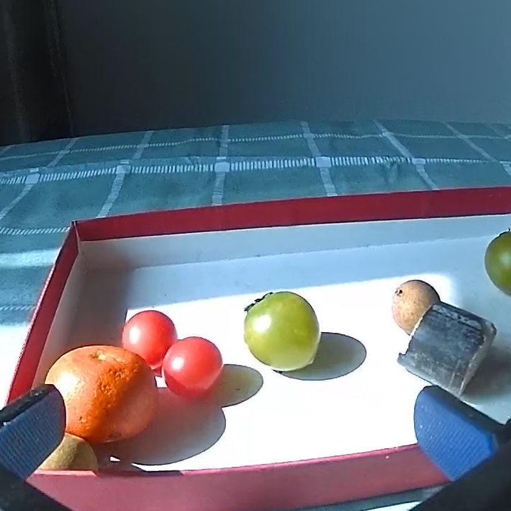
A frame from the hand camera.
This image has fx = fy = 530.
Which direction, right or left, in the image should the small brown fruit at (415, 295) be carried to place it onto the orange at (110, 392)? Left.
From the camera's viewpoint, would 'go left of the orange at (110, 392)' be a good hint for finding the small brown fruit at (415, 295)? No.
